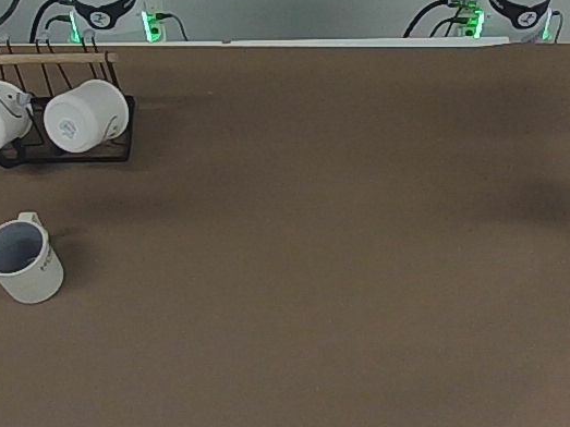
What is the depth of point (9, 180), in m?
1.058
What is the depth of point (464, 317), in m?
0.940
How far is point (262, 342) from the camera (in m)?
0.910
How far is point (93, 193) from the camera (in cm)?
104.9
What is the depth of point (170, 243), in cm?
99.8
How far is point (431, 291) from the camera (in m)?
0.961
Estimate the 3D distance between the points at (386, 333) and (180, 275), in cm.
30.6
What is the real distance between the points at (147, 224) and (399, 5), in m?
1.212
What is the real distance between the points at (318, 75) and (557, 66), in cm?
43.6
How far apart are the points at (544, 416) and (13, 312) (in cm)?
72.5
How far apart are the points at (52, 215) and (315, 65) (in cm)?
51.7
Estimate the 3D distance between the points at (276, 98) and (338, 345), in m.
0.462
